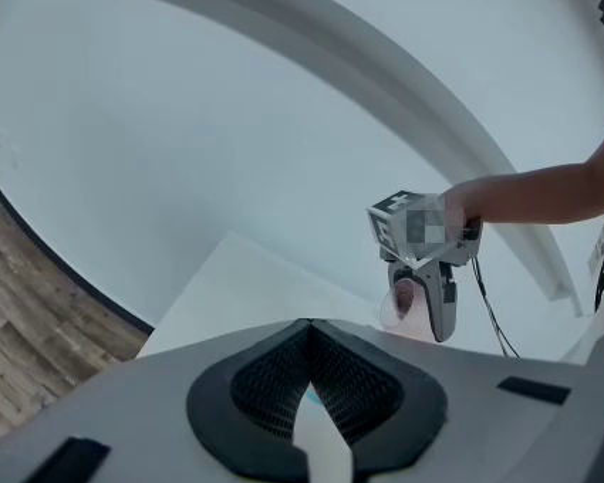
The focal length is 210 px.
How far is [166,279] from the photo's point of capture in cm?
80.7

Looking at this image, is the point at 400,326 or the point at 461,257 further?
the point at 400,326

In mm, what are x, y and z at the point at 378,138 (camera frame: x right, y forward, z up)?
(261, 648, 347)

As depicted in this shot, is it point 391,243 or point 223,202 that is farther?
point 223,202

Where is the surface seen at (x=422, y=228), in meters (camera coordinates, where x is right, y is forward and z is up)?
(0.138, 0.224, 0.013)

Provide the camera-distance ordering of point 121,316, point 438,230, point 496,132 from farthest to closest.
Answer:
1. point 121,316
2. point 496,132
3. point 438,230

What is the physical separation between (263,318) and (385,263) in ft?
1.84

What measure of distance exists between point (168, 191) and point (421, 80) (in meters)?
0.93

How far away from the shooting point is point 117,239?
74.3 cm

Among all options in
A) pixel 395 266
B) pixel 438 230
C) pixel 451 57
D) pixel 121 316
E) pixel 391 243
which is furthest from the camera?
pixel 121 316

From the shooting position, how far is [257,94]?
0.59 meters

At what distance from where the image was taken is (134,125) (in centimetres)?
59.6

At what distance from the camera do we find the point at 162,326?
0.904 ft

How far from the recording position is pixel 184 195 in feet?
2.27

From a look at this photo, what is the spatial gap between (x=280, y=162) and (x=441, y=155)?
595mm

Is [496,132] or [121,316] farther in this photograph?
[121,316]

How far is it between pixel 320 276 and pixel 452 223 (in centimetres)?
56.6

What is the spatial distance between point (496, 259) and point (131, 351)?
1.82 meters

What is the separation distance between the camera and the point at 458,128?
0.59 metres

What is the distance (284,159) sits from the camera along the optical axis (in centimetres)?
66.3

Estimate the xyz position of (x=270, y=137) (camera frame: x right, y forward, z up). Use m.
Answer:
(-0.103, 0.636, 0.335)

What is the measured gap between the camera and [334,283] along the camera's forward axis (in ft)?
2.56

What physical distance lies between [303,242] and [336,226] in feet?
0.42
